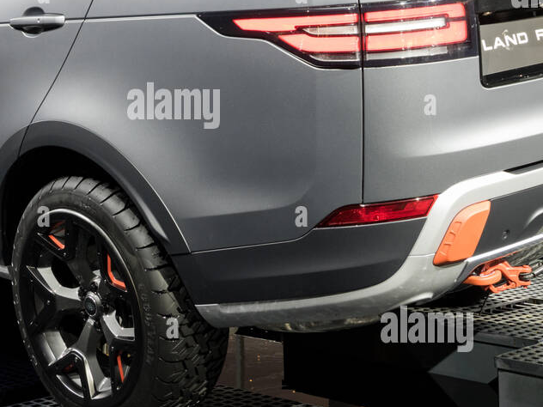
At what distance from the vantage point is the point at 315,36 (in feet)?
8.66

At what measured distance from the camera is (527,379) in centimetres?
349

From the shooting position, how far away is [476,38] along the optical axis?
2711 millimetres

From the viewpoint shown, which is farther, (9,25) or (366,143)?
(9,25)

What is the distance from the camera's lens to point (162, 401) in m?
3.03

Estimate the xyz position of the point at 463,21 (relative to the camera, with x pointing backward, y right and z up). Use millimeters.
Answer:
(-2687, 450, 428)

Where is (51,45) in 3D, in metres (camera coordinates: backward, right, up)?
(-3.09, -0.61, 0.44)

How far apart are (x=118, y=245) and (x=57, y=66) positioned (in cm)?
53

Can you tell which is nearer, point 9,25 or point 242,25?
point 242,25

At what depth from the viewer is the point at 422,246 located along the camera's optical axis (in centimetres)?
271

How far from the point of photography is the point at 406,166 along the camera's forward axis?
2.67 metres

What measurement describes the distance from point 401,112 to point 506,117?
313 millimetres

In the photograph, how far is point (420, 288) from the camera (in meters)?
2.75

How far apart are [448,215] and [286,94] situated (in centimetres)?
47

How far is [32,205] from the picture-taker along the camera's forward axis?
125 inches

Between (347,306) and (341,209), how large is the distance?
0.26 metres

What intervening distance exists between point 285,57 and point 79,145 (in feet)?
2.21

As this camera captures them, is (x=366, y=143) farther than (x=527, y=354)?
No

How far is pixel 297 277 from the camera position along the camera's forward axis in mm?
2798

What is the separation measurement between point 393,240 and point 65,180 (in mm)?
968

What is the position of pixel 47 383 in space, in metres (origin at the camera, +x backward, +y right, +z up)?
(-3.31, -0.66, -0.53)
